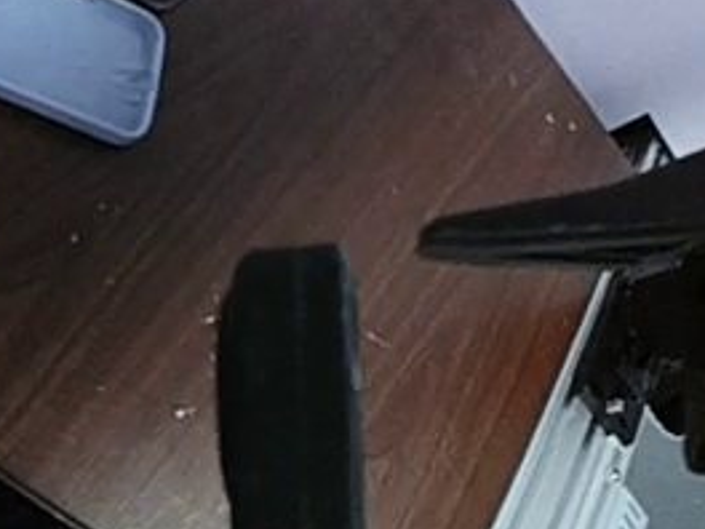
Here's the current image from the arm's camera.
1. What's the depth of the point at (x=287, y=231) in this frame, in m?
0.464 m
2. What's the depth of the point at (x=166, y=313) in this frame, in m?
0.400 m
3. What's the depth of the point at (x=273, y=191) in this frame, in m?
0.466 m
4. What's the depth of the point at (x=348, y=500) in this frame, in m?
0.078 m
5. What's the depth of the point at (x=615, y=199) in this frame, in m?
0.158 m
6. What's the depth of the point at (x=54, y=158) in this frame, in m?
0.385 m
